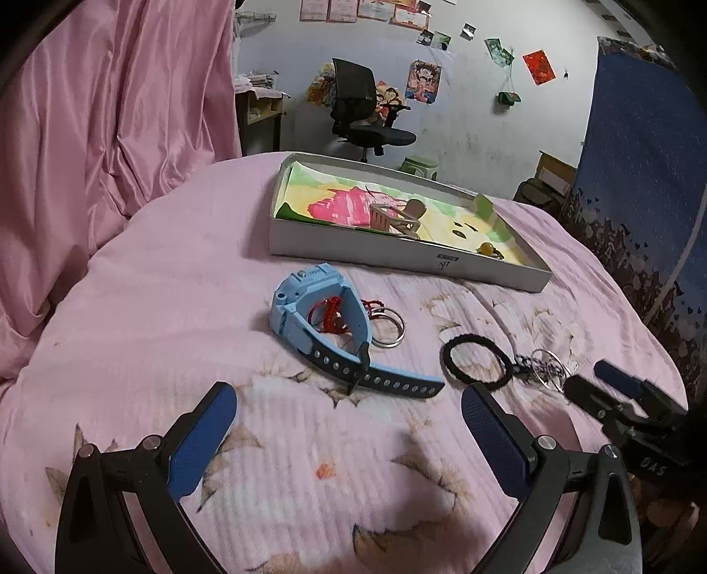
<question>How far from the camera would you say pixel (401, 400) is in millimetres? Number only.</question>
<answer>141</answer>
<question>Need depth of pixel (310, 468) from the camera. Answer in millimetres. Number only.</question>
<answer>94</answer>
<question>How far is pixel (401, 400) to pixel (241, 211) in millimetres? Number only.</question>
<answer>255</answer>
